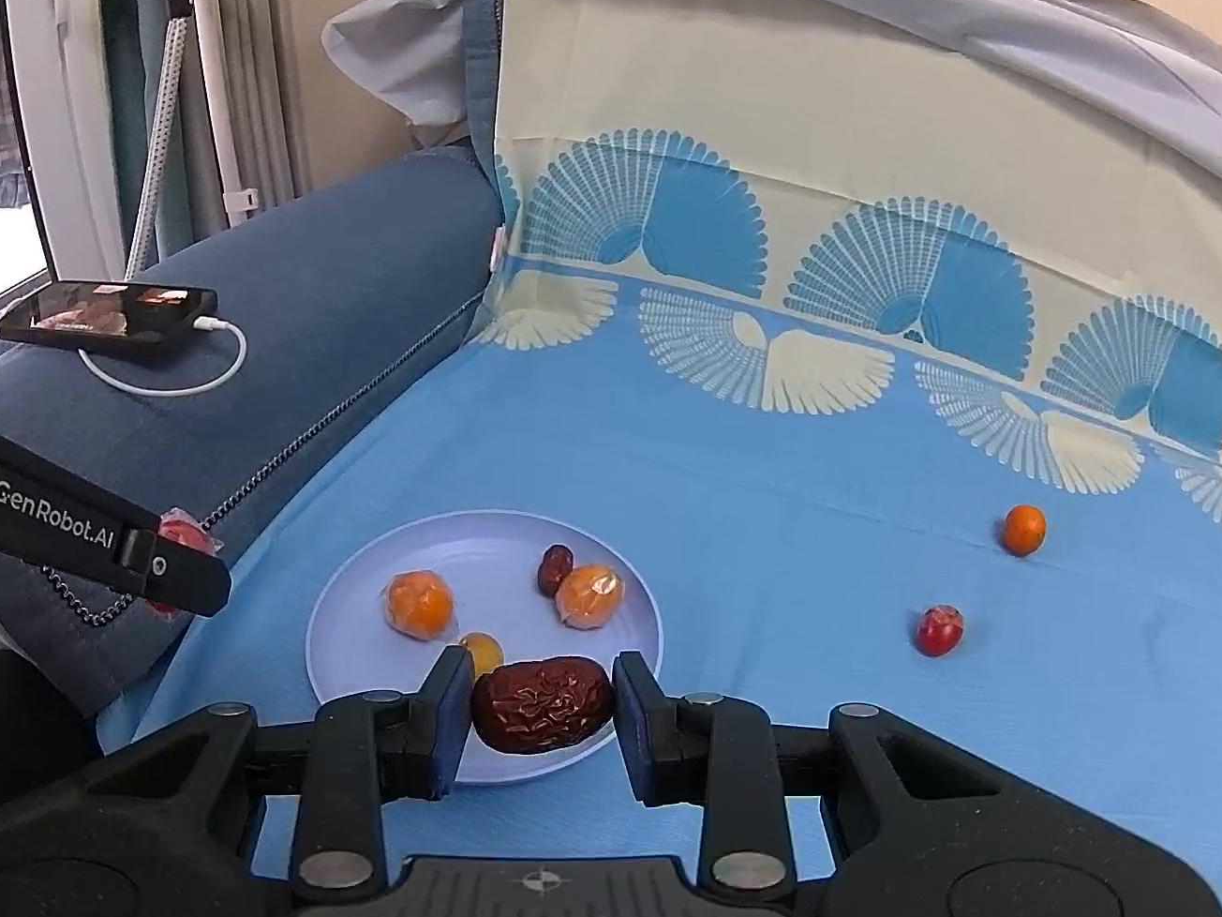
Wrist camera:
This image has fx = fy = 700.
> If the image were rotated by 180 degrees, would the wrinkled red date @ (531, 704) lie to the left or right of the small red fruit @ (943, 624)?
Right.
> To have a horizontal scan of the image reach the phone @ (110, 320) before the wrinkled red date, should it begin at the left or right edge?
Left.
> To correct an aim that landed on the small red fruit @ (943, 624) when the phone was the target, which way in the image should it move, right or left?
Left.
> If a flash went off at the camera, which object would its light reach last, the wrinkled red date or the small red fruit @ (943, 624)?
The small red fruit.
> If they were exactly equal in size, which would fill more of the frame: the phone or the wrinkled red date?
The wrinkled red date.
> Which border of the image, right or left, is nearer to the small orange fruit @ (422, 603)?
Left.
